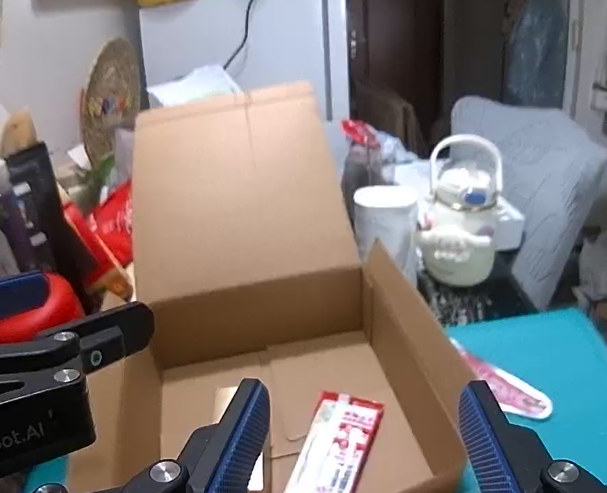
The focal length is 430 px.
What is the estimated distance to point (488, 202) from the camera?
1.572ft

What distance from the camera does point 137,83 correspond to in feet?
2.46

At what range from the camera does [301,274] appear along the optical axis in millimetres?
416

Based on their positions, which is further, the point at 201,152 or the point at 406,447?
the point at 201,152

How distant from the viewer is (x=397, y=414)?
0.36 meters

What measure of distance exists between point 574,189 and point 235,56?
78.9 centimetres

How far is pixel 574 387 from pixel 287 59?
2.961 feet

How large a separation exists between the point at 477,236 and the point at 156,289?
0.37m

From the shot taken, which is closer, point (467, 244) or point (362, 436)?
point (362, 436)

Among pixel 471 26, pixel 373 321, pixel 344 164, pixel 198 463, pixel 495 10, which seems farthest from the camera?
pixel 471 26

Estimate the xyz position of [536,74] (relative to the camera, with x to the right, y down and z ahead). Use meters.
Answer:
(1.104, -0.875, 1.732)

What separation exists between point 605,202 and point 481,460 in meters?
2.26

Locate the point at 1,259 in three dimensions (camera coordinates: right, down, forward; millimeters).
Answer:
(-252, 5, 287)

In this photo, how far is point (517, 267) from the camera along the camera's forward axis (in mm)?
619

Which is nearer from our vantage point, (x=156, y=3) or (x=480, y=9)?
(x=156, y=3)

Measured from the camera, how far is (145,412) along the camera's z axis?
342 mm

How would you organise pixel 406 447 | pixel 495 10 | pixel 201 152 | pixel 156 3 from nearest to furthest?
pixel 406 447, pixel 201 152, pixel 156 3, pixel 495 10

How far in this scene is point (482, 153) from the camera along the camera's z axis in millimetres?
788

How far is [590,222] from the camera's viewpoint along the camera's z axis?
1.81m

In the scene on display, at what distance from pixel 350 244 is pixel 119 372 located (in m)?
0.25

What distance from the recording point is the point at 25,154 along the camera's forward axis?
1.170ft

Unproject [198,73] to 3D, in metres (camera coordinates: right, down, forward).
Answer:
(-0.211, -0.334, 0.759)

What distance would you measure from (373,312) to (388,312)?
5.3 cm
